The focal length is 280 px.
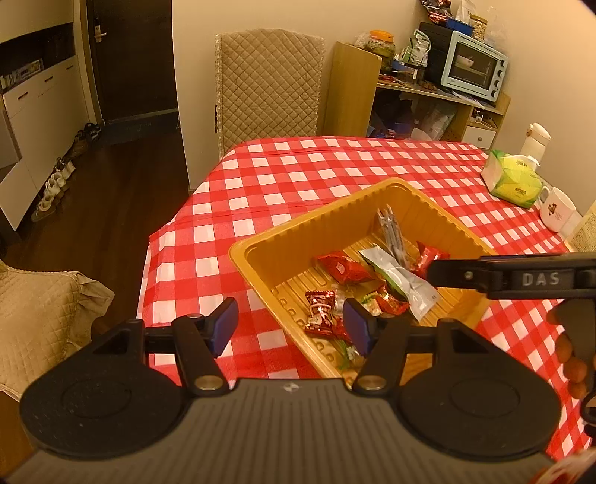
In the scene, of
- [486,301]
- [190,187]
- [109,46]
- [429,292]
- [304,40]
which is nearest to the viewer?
[486,301]

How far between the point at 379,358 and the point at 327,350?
0.688 feet

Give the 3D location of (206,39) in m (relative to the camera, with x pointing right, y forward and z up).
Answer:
(-0.368, 0.936, 0.845)

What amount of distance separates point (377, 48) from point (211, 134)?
35.24 inches

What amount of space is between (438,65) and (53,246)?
2.284 meters

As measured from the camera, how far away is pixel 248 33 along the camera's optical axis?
2.725 ft

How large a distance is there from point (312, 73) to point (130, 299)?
1.242 m

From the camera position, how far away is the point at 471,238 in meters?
0.309

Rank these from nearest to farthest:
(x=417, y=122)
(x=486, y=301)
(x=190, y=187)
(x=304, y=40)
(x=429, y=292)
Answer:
(x=486, y=301)
(x=429, y=292)
(x=304, y=40)
(x=417, y=122)
(x=190, y=187)

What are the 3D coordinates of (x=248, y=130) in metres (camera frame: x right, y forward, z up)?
(-0.180, 1.088, 0.435)

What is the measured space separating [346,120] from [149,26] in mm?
2216

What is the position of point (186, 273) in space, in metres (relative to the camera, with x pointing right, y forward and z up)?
(-0.128, 0.320, -0.045)

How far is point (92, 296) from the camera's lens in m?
0.721

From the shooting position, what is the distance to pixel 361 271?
1.004ft

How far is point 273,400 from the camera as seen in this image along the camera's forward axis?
2.15 inches

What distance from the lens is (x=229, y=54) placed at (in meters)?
0.854

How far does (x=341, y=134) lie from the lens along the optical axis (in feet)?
4.009

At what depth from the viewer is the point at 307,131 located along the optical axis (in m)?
1.156

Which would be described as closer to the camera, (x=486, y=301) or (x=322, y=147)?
(x=486, y=301)

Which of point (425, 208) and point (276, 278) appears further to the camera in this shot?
point (425, 208)

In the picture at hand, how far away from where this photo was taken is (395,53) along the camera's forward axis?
40.43 inches

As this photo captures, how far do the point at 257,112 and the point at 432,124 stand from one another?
91.1cm
